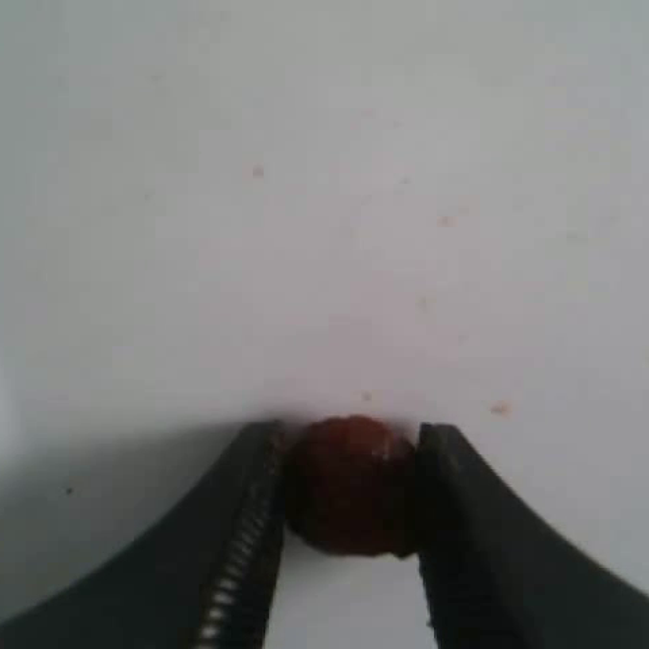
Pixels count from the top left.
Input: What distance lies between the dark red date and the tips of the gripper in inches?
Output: about 0.6 inches
